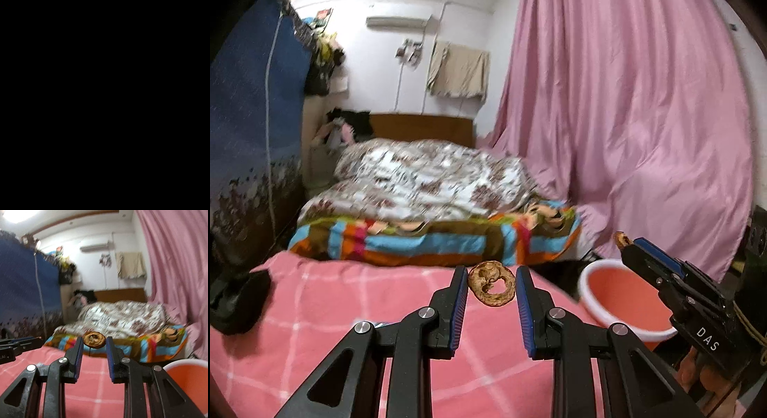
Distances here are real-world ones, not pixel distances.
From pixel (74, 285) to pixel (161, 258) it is 228 centimetres.
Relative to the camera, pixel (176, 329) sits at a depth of 71 centimetres.
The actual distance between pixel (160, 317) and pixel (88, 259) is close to 248 centimetres.
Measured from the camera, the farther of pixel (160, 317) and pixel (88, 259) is pixel (88, 259).
